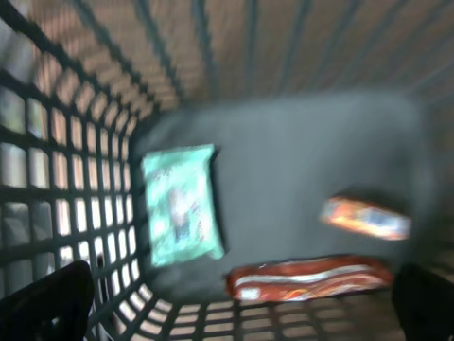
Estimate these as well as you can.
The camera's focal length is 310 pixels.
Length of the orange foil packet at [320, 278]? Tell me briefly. I'd guess 0.18 m.
